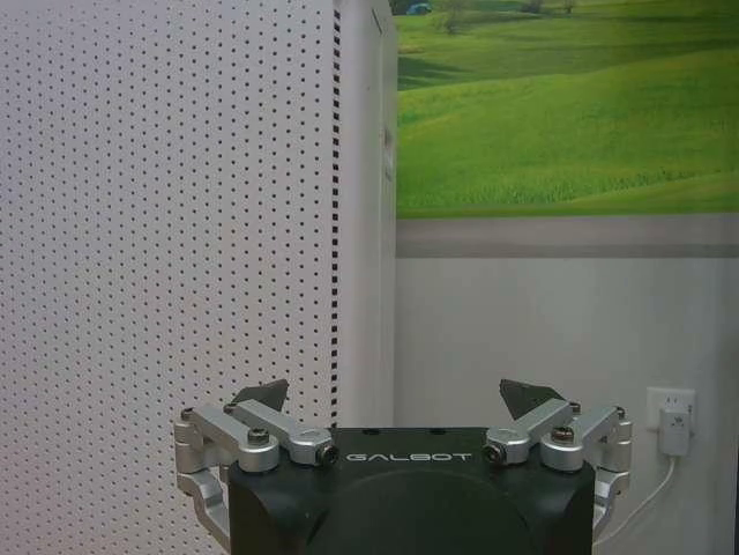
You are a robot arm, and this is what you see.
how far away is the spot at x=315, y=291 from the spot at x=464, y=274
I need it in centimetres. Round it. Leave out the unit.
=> 54
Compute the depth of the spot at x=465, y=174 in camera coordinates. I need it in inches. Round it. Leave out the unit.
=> 38
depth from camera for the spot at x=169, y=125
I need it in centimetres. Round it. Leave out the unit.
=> 54
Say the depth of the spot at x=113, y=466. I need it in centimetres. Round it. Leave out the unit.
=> 58
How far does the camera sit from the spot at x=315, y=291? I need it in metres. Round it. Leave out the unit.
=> 0.51
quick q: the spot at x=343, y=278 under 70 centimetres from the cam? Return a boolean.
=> True
